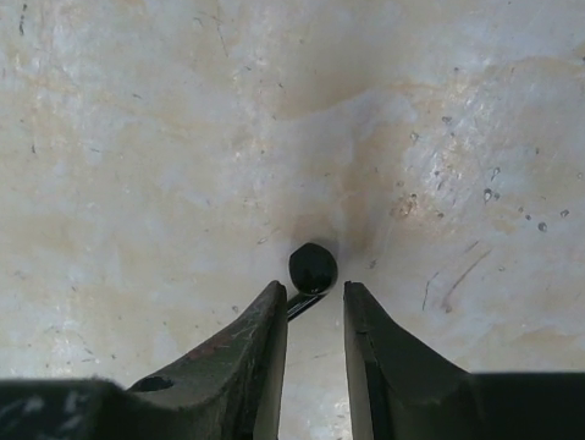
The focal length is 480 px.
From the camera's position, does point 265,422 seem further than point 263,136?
No

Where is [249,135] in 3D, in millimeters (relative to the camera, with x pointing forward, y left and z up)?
(143, 12, 25)

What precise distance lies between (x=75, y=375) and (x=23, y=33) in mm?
125

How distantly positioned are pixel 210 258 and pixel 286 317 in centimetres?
3.2

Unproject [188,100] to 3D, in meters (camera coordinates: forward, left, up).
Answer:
(0.141, 0.030, 0.034)

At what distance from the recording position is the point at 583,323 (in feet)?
0.51

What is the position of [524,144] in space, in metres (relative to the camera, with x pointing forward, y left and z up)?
(0.133, -0.067, 0.022)

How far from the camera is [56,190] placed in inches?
6.23

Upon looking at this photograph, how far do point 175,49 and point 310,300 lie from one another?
0.288 ft

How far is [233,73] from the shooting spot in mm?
136

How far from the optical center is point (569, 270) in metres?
0.15

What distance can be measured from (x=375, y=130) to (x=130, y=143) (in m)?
0.07

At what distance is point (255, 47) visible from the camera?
13.2 cm

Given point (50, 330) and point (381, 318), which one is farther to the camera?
point (50, 330)

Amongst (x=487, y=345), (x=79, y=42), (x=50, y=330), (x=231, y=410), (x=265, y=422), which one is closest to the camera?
(x=231, y=410)

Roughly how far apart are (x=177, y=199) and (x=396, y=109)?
73mm

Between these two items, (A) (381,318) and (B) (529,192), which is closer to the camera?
(A) (381,318)

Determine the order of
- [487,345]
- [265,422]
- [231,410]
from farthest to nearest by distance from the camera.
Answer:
1. [487,345]
2. [265,422]
3. [231,410]

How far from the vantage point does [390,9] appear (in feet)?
0.41

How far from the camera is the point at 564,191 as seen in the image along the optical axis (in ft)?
0.45

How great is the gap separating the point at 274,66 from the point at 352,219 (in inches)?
2.01

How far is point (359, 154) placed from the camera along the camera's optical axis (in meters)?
0.14

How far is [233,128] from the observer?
0.14m
